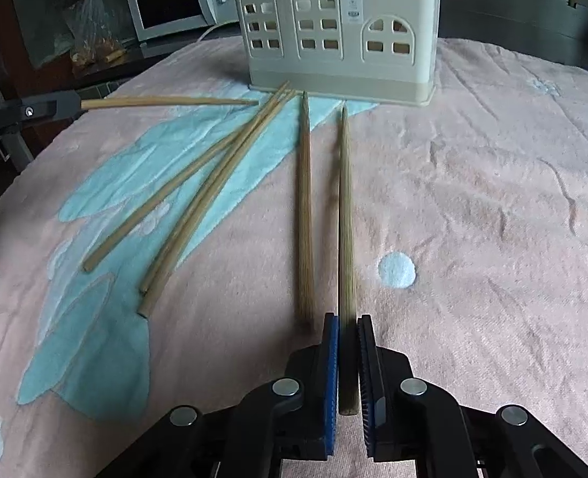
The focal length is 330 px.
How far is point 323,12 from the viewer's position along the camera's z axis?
0.754 feet

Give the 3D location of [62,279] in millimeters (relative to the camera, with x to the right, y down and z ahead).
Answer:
(-171, 28, 196)

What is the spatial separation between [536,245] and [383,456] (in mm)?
146

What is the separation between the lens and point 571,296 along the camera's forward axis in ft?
0.40

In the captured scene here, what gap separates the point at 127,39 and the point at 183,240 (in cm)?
120.6

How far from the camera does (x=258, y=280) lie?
16.7cm

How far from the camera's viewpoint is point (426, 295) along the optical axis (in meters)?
0.14

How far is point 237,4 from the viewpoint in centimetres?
26.4

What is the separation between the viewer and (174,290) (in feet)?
0.56

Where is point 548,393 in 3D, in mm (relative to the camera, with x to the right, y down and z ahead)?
(105, 67, 97)

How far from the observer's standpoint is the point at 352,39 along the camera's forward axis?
0.784 feet

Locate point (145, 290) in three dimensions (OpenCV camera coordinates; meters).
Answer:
(-0.085, 0.028, 0.172)

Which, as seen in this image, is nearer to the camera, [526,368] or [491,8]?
[526,368]

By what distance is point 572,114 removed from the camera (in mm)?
232

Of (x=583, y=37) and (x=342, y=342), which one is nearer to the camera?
(x=342, y=342)

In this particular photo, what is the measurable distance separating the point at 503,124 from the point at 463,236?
0.473 ft

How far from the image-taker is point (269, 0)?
243 mm

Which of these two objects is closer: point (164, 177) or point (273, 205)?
point (273, 205)

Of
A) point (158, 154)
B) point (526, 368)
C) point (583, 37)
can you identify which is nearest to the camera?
point (526, 368)

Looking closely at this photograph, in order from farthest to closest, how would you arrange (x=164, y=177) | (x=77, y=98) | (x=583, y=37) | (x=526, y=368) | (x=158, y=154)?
(x=583, y=37), (x=158, y=154), (x=164, y=177), (x=77, y=98), (x=526, y=368)

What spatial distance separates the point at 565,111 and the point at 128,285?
41.5 centimetres

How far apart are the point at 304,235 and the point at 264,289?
3.7cm

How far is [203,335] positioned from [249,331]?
24mm
